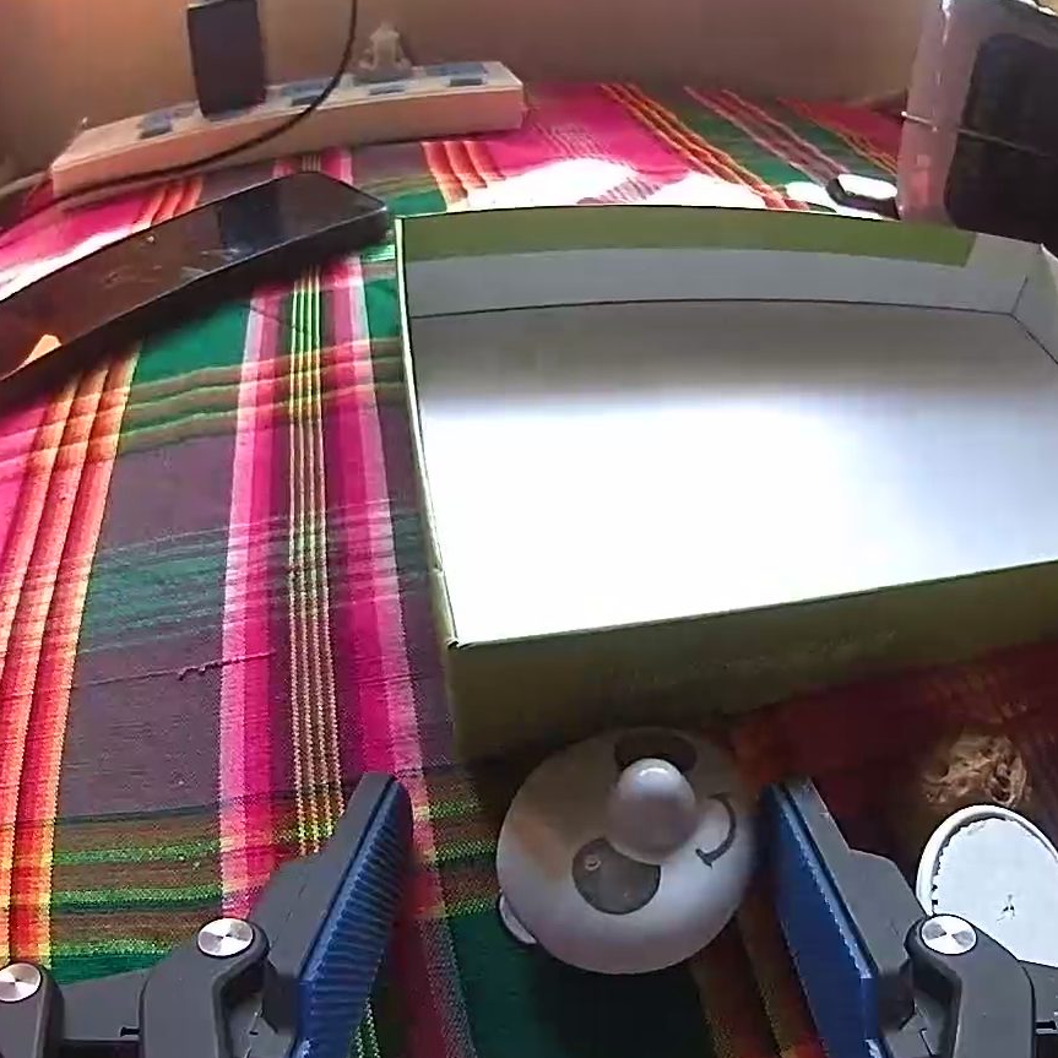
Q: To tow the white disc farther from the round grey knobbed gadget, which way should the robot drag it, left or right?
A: right
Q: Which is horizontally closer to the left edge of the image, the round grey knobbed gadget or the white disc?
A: the round grey knobbed gadget
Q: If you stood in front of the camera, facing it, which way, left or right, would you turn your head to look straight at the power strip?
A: right
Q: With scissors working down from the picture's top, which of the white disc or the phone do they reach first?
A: the phone
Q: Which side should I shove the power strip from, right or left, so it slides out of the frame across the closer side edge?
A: right
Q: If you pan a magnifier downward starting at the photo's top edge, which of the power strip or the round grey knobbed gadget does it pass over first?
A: the power strip
